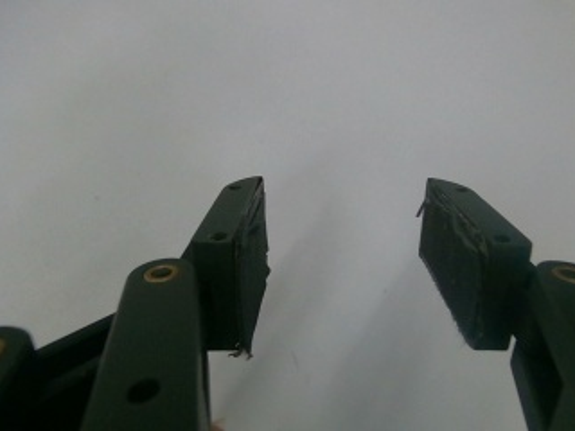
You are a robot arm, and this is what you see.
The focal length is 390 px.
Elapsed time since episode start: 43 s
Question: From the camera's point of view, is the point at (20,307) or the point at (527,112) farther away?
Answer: point at (527,112)

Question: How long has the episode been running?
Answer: 43 s

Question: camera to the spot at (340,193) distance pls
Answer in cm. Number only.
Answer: 16.1

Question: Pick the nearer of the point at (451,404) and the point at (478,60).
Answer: point at (451,404)

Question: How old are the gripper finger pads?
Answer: Can't tell from a photo.

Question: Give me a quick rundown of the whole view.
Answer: Two dark gripper fingers come in from the lower left and lower right, with some frayed bits on their inner pads. Behind them is a plain, pale grey-white surface with soft shadows and no obvious objects on it.

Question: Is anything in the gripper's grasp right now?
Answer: No, the jaws are open with nothing between them.

